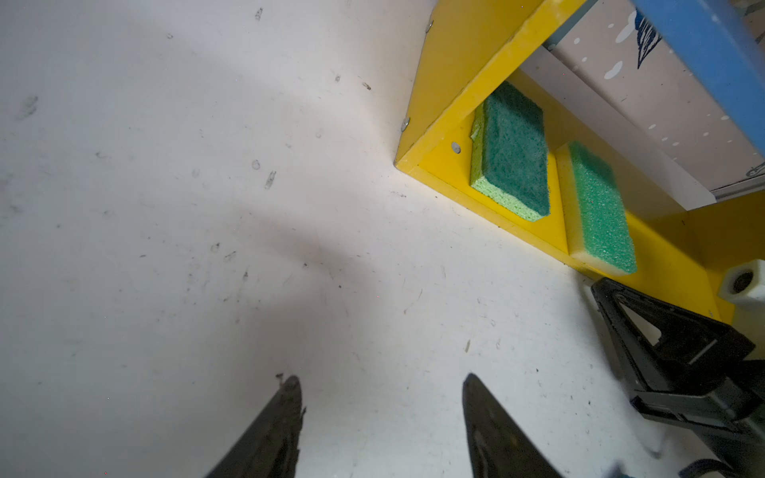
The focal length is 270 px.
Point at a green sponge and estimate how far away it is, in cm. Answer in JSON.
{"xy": [601, 246], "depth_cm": 23.5}
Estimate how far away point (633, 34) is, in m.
0.407
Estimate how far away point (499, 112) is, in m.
0.225
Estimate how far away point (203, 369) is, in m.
0.115
